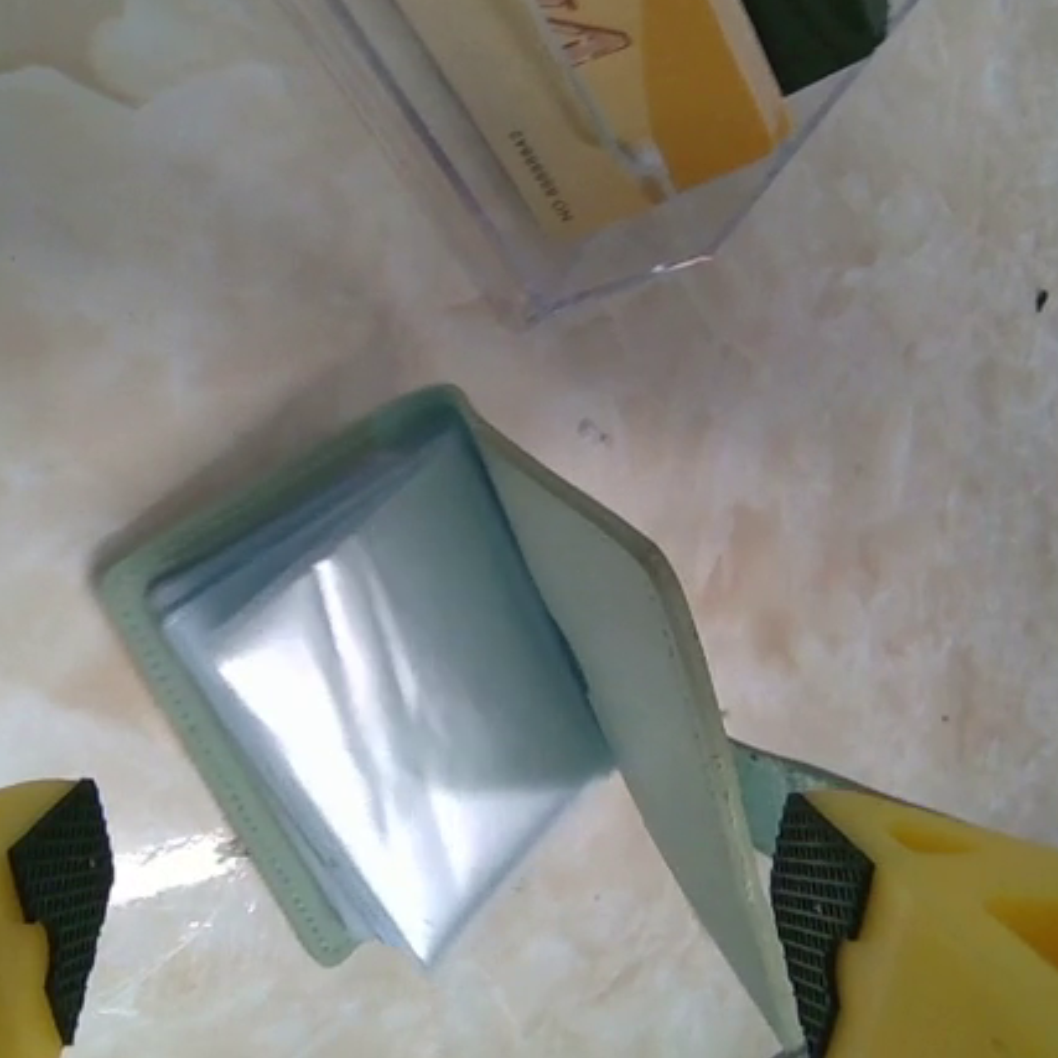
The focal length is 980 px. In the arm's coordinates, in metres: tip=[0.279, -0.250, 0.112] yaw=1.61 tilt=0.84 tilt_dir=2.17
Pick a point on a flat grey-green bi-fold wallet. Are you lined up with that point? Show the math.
Flat grey-green bi-fold wallet: pixel (377, 719)
Going straight down, the gripper lands at: (45, 655)
Offset right in the picture ≈ 0.048 m
Offset up in the picture ≈ -0.014 m
Picture right, in the arm's axes = (cos(yaw), sin(yaw)) = (cos(1.61), sin(1.61)) = (-0.039, 0.999)
Picture up, in the arm's axes = (-sin(yaw), cos(yaw)) = (-0.999, -0.039)
Move = offset right × picture right + offset up × picture up = 0.048 × (-0.039, 0.999) + (-0.014) × (-0.999, -0.039) = (0.012, 0.048) m
Target = tip + move = (0.279, -0.250) + (0.012, 0.048) = (0.291, -0.202) m
Length of the move = √(0.012² + 0.048²) = 0.049 m
Lined up (within 0.02 m)? 0.049 ≥ 0.02, so no
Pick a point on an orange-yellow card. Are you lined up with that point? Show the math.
Orange-yellow card: pixel (526, 50)
Going straight down, the gripper lands at: (45, 655)
Offset right in the picture ≈ 0.089 m
Offset up in the picture ≈ 0.118 m
Picture right, in the arm's axes = (cos(yaw), sin(yaw)) = (cos(1.61), sin(1.61)) = (-0.039, 0.999)
Picture up, in the arm's axes = (-sin(yaw), cos(yaw)) = (-0.999, -0.039)
Move = offset right × picture right + offset up × picture up = 0.089 × (-0.039, 0.999) + 0.118 × (-0.999, -0.039) = (-0.121, 0.084) m
Target = tip + move = (0.279, -0.250) + (-0.121, 0.084) = (0.158, -0.166) m
Length of the move = √((-0.121)² + 0.084²) = 0.147 m
Lined up (within 0.02 m)? 0.147 ≥ 0.02, so no
